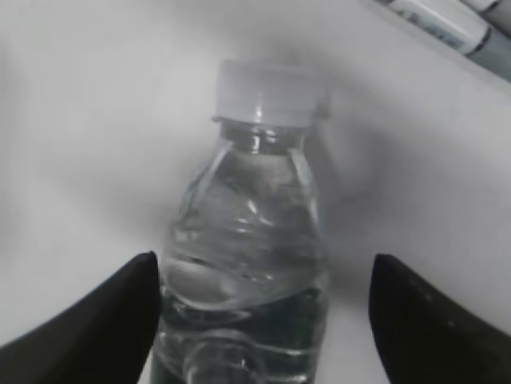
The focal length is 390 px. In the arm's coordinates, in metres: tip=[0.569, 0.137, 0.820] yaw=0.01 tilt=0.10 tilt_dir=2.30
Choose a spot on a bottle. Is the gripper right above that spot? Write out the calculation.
Bottle: at (248, 241)
Where the gripper would land: (267, 262)
Offset right in the image ≈ -0.007 m
Offset up in the image ≈ 0.007 m
Image right, in the arm's axes = (cos(yaw), sin(yaw)) = (cos(0.01), sin(0.01)) = (1.000, 0.010)
Image up, in the arm's axes = (-sin(yaw), cos(yaw)) = (-0.010, 1.000)
Move = offset right · image right + offset up · image up = -0.007 · (1.000, 0.010) + 0.007 · (-0.010, 1.000) = (-0.007, 0.007) m
Target = tip + move = (0.569, 0.137) + (-0.007, 0.007) = (0.562, 0.144) m
Length of the move = √((-0.007)² + 0.007²) = 0.010 m
Lined up (within 0.02 m)? 0.010 < 0.02, so yes
